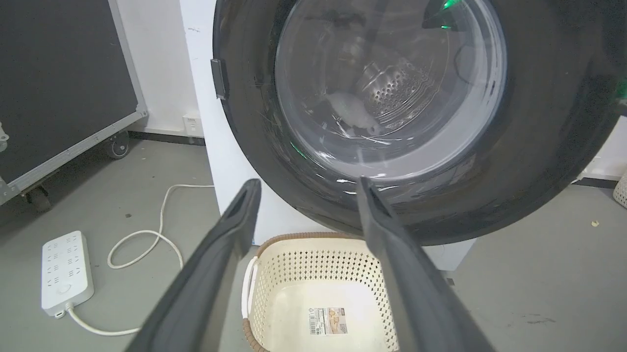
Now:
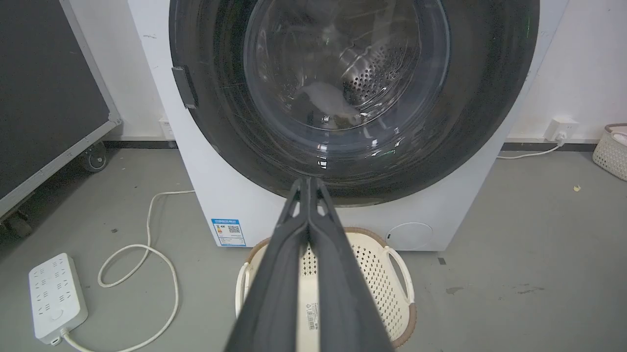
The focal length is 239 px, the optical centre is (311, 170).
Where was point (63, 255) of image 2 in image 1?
[78, 232]
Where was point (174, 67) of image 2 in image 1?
[213, 59]
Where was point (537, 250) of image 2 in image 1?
[548, 282]
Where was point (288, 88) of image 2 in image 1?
[313, 93]
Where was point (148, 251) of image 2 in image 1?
[158, 238]
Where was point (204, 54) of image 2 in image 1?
[240, 53]
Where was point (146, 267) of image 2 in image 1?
[155, 253]
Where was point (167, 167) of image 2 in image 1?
[185, 162]
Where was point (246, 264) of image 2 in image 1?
[255, 258]
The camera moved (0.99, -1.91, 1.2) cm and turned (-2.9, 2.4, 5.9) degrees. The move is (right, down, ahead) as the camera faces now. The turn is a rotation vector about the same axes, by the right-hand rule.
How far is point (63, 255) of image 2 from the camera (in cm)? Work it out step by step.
Match in image 1: (78, 232)
Lens distortion: too large to triangulate
Depth by eye ≈ 63.0 cm
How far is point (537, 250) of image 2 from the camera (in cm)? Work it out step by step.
Match in image 1: (548, 282)
Lens distortion: too large to triangulate
Depth by eye ≈ 64.1 cm
